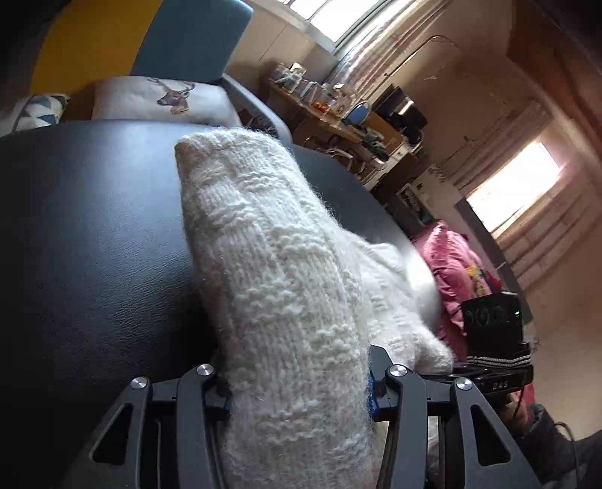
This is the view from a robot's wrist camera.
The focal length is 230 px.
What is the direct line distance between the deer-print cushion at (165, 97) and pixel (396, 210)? 99.8in.
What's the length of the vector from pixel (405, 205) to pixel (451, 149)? 37.9in.
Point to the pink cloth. (451, 263)
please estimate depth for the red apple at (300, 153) I can't find the red apple in this picture.
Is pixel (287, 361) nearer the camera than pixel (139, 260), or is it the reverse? Pixel (287, 361).
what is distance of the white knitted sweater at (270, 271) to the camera 3.1in.
